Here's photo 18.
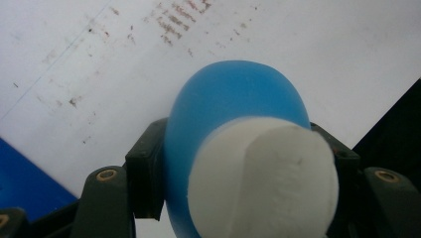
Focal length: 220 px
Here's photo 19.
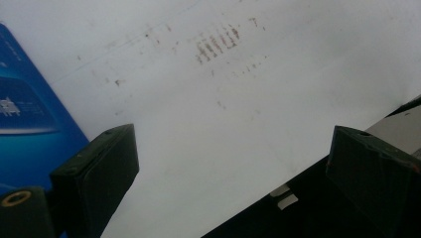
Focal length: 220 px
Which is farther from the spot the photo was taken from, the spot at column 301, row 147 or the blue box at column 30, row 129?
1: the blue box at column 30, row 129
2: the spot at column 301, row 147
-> 2
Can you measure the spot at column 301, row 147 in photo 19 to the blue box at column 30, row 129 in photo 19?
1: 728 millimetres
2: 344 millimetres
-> 2
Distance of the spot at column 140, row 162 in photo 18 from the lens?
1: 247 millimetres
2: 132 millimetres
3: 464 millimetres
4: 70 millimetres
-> 4
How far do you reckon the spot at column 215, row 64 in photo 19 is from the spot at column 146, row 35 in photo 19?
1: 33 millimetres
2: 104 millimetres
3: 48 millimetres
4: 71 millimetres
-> 2
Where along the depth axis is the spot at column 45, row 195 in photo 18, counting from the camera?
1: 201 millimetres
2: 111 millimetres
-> 1
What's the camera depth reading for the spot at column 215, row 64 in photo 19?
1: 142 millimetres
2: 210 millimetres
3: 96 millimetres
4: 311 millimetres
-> 4
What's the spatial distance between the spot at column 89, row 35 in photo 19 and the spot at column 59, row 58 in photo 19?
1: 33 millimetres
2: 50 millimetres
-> 2
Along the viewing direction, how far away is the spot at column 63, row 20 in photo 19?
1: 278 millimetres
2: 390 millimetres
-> 1
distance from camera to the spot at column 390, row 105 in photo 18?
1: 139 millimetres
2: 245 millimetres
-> 2
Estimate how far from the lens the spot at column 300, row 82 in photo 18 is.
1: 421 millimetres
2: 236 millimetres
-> 2
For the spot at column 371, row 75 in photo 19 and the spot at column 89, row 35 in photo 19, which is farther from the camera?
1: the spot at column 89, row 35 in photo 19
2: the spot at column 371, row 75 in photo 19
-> 2
